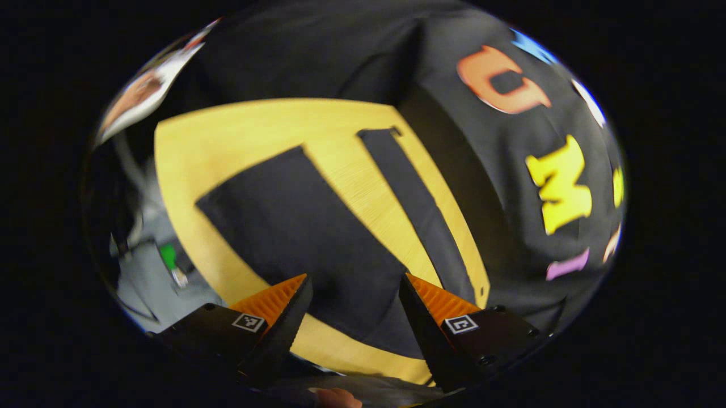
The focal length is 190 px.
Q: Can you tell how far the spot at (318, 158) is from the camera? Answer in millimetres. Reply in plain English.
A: The photo places the spot at (318, 158) at a depth of 266 mm.
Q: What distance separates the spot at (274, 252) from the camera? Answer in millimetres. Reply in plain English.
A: The estimated depth of the spot at (274, 252) from the camera is 176 mm.
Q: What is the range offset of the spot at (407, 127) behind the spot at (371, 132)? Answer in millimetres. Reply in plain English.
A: Seen from the camera, the spot at (407, 127) lies further off than the spot at (371, 132) by about 224 mm.
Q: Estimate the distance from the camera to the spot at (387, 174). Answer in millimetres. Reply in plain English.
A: The distance from the camera to the spot at (387, 174) is 368 mm.
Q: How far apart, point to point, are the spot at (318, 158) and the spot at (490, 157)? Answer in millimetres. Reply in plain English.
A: The vector from the spot at (318, 158) to the spot at (490, 157) has a length of 554 mm.
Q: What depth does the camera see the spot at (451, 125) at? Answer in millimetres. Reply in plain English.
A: The camera sees the spot at (451, 125) at a depth of 501 mm.
